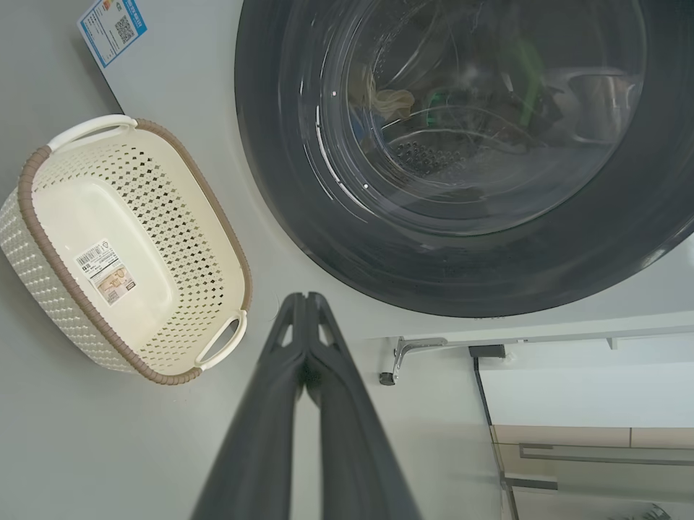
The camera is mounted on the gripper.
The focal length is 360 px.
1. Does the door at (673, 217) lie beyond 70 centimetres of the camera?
No.
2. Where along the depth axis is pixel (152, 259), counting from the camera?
Roughly 52.7 centimetres.
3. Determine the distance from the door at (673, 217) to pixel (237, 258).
Roughly 49.8 centimetres.
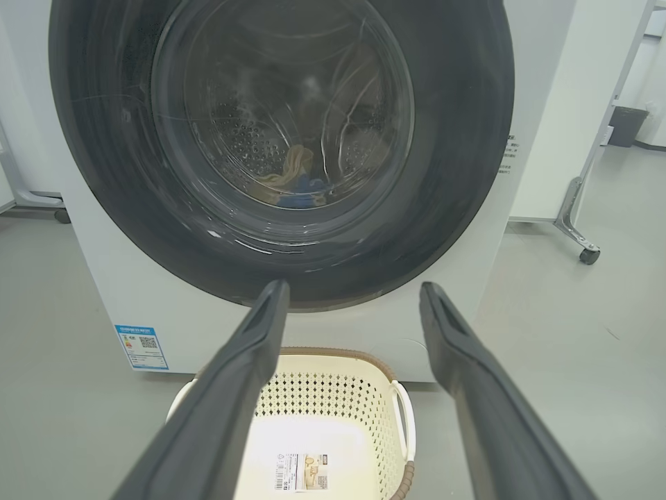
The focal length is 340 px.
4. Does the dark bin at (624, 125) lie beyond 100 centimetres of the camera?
Yes.
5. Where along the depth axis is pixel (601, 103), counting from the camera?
Roughly 98.7 centimetres.
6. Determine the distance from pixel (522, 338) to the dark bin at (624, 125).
Roughly 300.2 centimetres.
